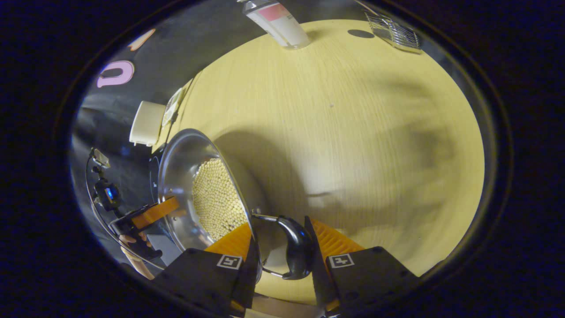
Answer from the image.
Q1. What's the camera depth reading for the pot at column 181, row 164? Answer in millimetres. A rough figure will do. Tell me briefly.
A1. Its depth is about 224 mm.

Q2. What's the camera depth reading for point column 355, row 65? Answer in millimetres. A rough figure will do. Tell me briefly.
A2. Its depth is about 135 mm.

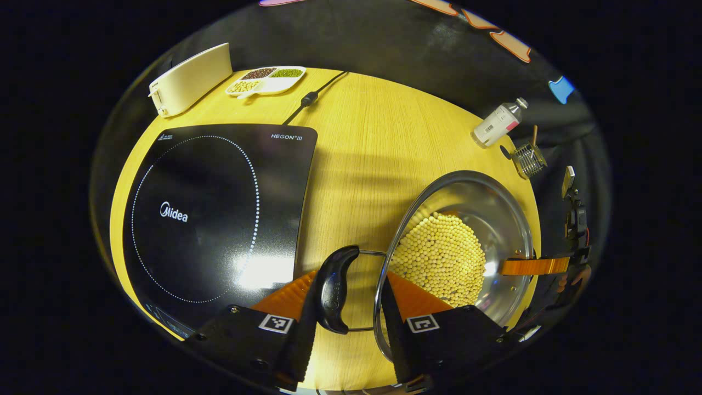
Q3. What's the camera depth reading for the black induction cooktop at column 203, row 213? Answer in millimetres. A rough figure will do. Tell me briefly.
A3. Its depth is about 116 mm.

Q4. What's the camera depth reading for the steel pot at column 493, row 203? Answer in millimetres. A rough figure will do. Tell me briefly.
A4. Its depth is about 170 mm.

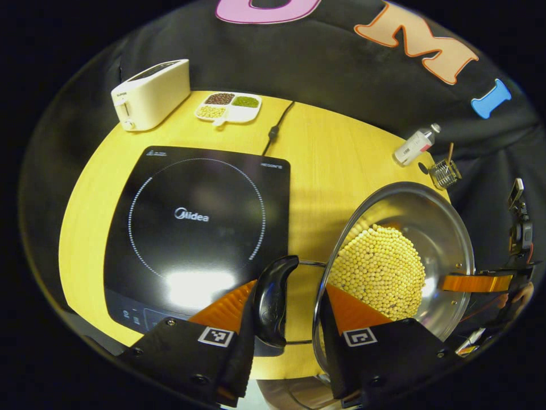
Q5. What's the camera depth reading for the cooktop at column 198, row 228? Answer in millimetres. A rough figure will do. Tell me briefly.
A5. Its depth is about 219 mm.

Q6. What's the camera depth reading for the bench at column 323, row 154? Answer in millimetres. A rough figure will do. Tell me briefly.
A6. Its depth is about 385 mm.

